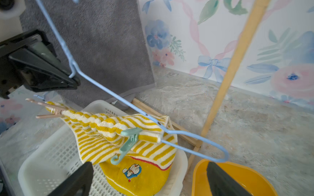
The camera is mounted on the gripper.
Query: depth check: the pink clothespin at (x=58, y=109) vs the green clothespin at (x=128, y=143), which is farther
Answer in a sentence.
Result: The pink clothespin is deeper.
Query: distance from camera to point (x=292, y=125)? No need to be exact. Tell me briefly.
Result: Depth: 430 mm.
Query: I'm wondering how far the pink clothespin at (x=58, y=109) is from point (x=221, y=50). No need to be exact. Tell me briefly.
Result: Looks like 584 mm.
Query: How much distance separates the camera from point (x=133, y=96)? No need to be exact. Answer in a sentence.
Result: It's about 488 mm away.
